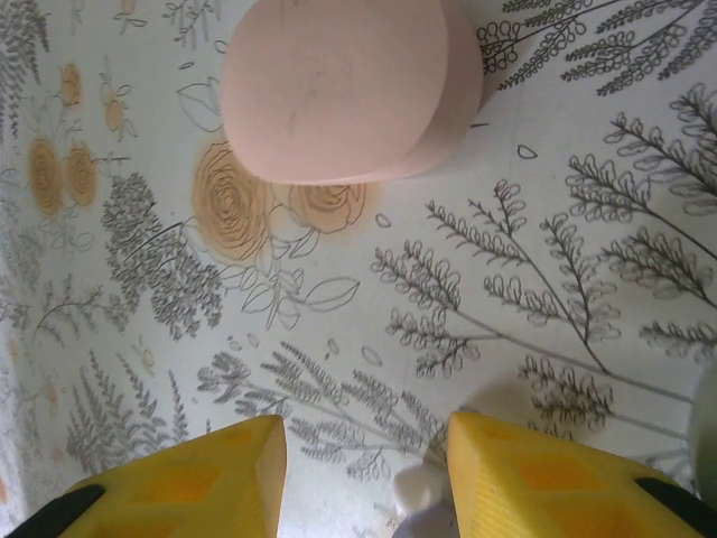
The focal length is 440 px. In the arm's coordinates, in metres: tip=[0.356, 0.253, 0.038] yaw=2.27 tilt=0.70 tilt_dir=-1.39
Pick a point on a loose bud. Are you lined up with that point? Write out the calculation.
Loose bud: at (420, 493)
Where the gripper would land if lowered straight down: (420, 397)
Error right in the image ≈ -0.001 m
Error up in the image ≈ -0.027 m
Image right, in the arm's axes = (cos(yaw), sin(yaw)) = (cos(2.27), sin(2.27)) = (-0.644, 0.765)
Image up, in the arm's axes = (-sin(yaw), cos(yaw)) = (-0.765, -0.644)
Move = error right × image right + error up × image up = -0.001 × (-0.644, 0.765) + (-0.027) × (-0.765, -0.644) = (0.021, 0.017) m
New position = tip + move = (0.356, 0.253) + (0.021, 0.017) = (0.377, 0.270) m
Distance to move = √(0.021² + 0.017²) = 0.027 m
Lined up (within 0.02 m)? 0.027 ≥ 0.02, so no
